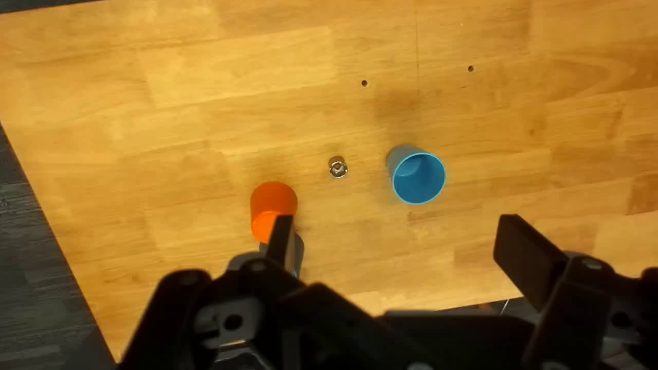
How far into the scene is pixel (339, 89), counting from the camera? Reply in plain English. -> I'd estimate 55.2 cm.
Length of the straight line joining pixel (237, 292) and pixel (339, 89)? Reply in plain English. -> Looks like 47.7 cm.
How much farther from the viewer is pixel (16, 177) than pixel (237, 292)? Reply in plain English. -> It's 133.3 cm deeper.
closer one? pixel (245, 294) / pixel (201, 211)
Reply in plain English. -> Closer: pixel (245, 294)
From the camera, how far is pixel (101, 199)? Reply in plain English. -> Its depth is about 59.3 cm.
Tell me the distance between pixel (101, 199) and pixel (16, 177). Reply in plain English. -> About 119.6 cm apart.
Please report the distance between the lens and pixel (147, 179). Reply in plain English. -> Depth: 58.6 cm.
